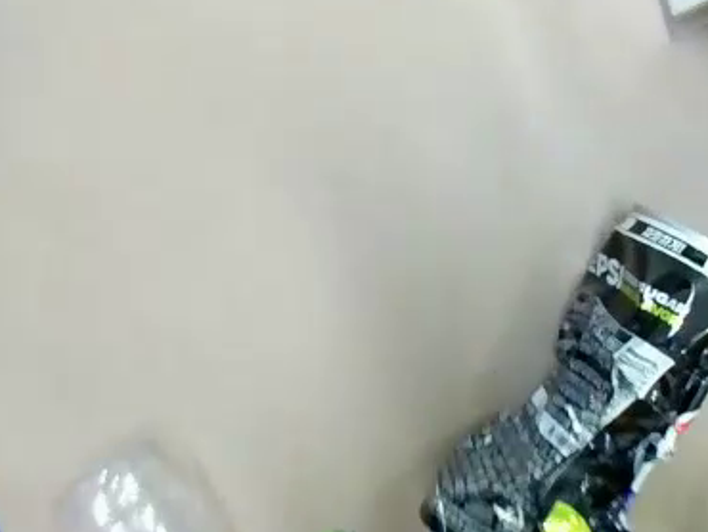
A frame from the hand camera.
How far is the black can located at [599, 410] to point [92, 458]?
20.3 centimetres
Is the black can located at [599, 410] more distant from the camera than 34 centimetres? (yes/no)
No
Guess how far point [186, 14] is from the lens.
25.1 centimetres
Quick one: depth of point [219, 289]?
25.5 centimetres
